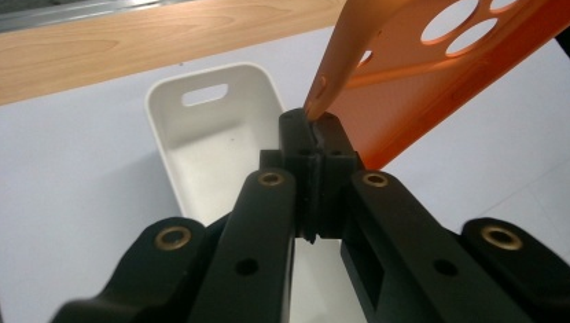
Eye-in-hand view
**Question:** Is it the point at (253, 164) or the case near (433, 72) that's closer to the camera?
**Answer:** The case near (433, 72).

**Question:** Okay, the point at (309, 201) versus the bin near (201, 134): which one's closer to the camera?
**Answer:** The point at (309, 201).

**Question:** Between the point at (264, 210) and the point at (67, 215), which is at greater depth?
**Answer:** The point at (67, 215).

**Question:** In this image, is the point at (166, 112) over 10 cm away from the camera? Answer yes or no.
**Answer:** Yes.

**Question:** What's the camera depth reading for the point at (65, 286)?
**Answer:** About 23.9 cm.

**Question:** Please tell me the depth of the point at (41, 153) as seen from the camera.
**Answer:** About 26.7 cm.

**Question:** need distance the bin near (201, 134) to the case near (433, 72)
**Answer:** About 22.5 cm.

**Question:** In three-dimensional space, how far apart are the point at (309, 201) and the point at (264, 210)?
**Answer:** About 2.6 cm.

